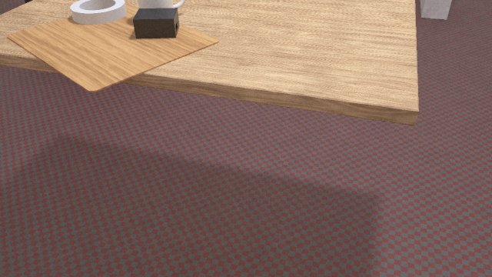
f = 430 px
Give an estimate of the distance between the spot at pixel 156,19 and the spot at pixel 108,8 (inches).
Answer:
Approximately 6.3in
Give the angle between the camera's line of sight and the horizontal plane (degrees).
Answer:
Approximately 36°
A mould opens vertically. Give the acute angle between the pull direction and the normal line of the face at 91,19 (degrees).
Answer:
Approximately 90°
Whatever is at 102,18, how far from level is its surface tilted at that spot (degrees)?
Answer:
Approximately 90°
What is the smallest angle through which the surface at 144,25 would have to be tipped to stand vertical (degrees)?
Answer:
Approximately 0°
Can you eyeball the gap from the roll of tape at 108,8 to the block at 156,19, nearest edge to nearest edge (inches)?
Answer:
Approximately 2.9in
